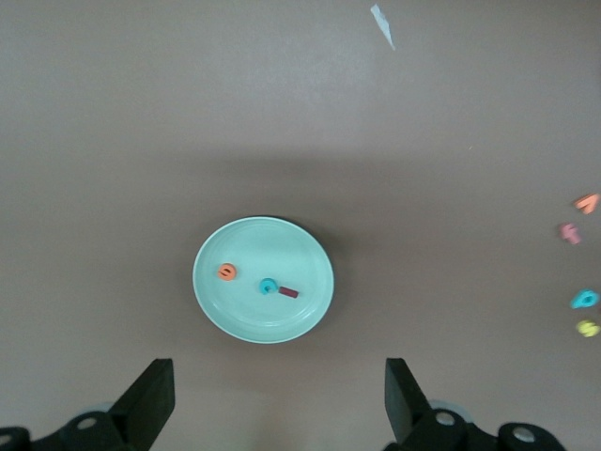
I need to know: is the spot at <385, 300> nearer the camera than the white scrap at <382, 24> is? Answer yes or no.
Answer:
No.
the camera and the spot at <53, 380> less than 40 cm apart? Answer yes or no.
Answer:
No.
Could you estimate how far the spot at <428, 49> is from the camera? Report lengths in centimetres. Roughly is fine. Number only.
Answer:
44
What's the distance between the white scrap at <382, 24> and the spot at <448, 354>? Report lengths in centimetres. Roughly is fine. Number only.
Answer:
48
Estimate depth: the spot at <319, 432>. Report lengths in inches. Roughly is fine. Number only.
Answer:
25
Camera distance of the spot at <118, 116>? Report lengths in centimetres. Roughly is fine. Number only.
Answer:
47
